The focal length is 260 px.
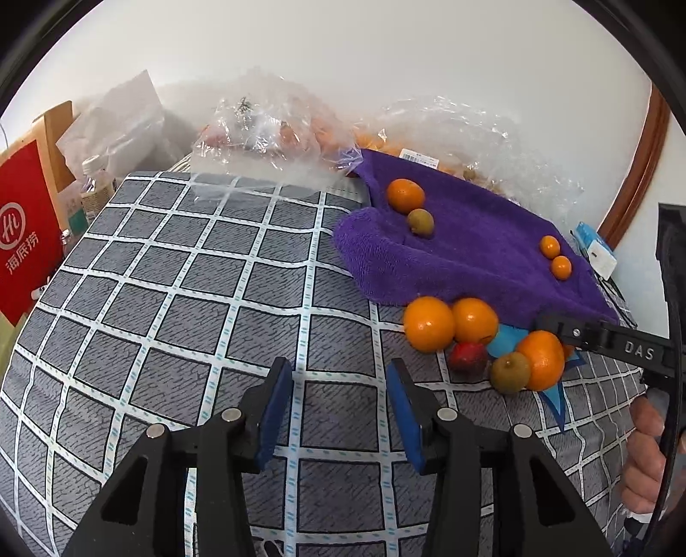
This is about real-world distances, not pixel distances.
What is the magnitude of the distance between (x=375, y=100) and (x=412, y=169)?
0.194 metres

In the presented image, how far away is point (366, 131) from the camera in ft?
1.100

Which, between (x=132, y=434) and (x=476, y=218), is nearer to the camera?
(x=132, y=434)

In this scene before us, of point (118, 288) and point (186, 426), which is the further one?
point (118, 288)

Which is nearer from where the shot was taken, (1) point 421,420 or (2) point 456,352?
(1) point 421,420

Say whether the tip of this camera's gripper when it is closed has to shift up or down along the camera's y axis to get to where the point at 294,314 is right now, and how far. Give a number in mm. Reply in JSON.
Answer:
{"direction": "up", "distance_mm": 25}

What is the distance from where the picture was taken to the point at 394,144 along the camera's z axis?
337 mm

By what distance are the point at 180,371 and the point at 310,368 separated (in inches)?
2.61

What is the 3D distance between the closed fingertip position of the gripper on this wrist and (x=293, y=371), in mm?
23

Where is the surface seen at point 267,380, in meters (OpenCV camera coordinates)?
(-0.028, 0.032, 0.096)

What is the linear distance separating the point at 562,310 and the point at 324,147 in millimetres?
291

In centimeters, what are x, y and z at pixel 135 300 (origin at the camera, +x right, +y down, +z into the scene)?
(-12.4, 0.2, 12.5)

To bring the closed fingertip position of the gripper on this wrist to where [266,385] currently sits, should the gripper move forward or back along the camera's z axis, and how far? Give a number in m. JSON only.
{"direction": "back", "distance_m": 0.038}

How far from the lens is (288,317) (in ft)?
0.474

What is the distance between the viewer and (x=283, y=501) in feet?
0.266

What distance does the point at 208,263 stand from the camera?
15.9 cm

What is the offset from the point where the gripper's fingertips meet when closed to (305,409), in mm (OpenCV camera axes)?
(-15, 17, -19)

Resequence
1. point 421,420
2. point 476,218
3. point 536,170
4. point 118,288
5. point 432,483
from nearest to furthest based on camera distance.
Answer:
1. point 421,420
2. point 432,483
3. point 118,288
4. point 476,218
5. point 536,170

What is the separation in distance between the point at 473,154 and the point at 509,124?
0.131 meters

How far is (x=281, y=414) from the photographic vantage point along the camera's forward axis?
8.7 centimetres

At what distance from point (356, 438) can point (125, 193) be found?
279mm

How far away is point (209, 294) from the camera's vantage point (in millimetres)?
143

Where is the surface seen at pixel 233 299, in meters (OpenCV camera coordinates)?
(-0.062, 0.001, 0.145)

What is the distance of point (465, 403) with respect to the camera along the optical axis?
0.426 feet

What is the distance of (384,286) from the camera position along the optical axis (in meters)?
0.157

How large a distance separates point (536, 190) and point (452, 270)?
0.407 metres

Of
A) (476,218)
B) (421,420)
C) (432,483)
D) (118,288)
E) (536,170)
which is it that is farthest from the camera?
(536,170)
